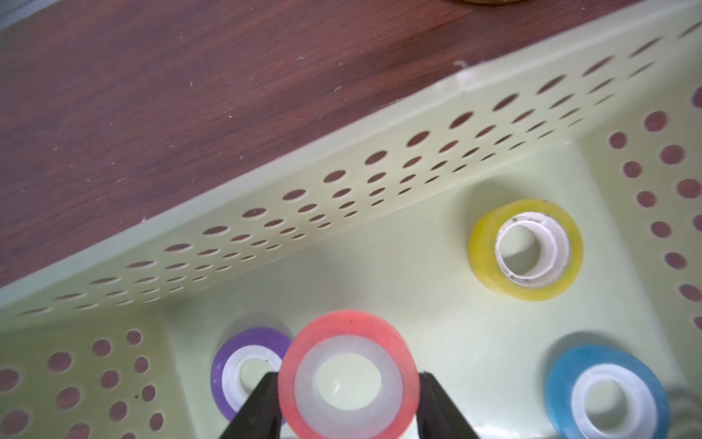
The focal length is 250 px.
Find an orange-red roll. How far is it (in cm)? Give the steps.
Location: (341, 323)
Edge pixels: (278, 374), (418, 374)
Apparent size = 418 - 278 = 140 px
Physical size ~ 4.6 cm
Depth = focal length * physical size / apparent size = 250 * 4.6 / 140 = 8.2 cm
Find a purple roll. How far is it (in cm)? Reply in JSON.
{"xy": [251, 339], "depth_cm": 14.5}
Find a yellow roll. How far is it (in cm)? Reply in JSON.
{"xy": [490, 262], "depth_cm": 13.0}
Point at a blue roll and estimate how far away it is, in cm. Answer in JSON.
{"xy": [558, 375], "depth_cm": 13.5}
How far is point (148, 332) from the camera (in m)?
0.140
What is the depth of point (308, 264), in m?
0.151
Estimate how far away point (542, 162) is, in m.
0.144
